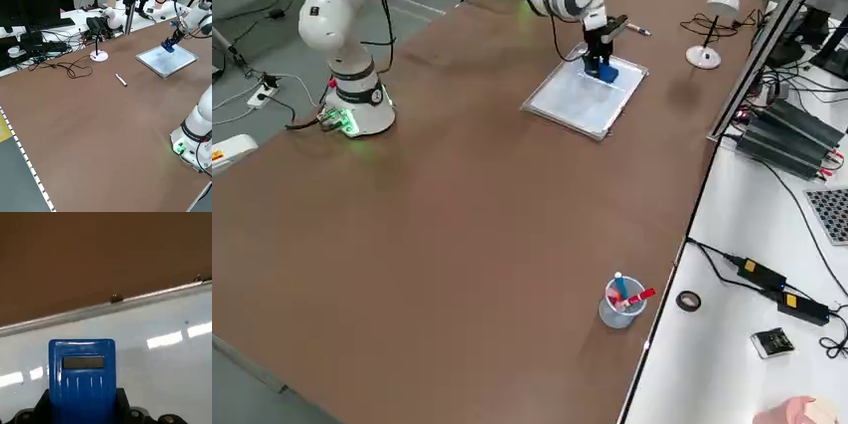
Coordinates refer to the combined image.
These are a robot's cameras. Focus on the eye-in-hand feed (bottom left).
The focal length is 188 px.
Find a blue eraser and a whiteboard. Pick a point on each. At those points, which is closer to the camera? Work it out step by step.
Blue eraser: at (80, 371), depth ≈ 12.9 cm
Whiteboard: at (173, 352), depth ≈ 23.0 cm
Compare the depths: 12.9 < 23.0
Closer: blue eraser
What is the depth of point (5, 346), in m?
0.267
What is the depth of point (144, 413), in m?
0.106
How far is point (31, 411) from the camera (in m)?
0.112
